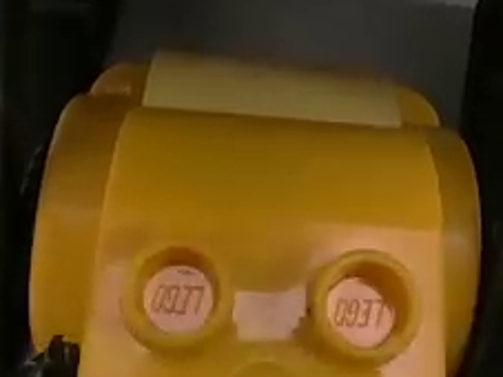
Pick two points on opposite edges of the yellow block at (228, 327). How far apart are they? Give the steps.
Real span ≈ 4.8 cm
Edges: (32, 327), (470, 327)
Apparent span = 470 - 32 = 438 px
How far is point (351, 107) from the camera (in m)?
0.103
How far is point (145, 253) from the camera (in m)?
0.084
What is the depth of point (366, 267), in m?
0.084
